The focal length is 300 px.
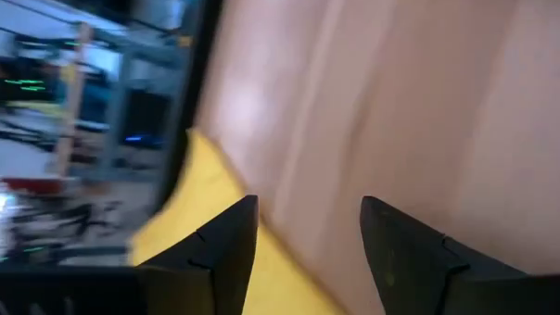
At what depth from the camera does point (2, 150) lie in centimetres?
258.4

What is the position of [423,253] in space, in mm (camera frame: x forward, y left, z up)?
(66, -32, -21)

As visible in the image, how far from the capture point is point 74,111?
2.547 metres

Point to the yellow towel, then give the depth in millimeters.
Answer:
(271,286), 167 millimeters

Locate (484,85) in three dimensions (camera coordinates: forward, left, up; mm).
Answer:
(100, -69, 24)

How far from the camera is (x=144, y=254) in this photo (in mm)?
283

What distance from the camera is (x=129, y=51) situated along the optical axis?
2636mm

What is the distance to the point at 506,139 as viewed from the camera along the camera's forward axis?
9.3 centimetres

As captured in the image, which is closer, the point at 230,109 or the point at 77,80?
the point at 230,109

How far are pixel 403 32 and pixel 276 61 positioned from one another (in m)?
0.091

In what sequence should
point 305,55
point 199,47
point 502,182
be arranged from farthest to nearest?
1. point 199,47
2. point 305,55
3. point 502,182

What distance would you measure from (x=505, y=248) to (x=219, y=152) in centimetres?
19.3

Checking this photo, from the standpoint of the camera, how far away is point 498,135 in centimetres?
9.5

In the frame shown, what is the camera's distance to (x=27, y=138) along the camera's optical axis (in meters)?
2.616

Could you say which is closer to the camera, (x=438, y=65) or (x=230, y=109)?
(x=438, y=65)

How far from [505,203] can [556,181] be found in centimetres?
1.4

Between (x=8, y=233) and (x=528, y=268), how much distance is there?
3.792 m

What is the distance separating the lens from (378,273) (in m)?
0.089
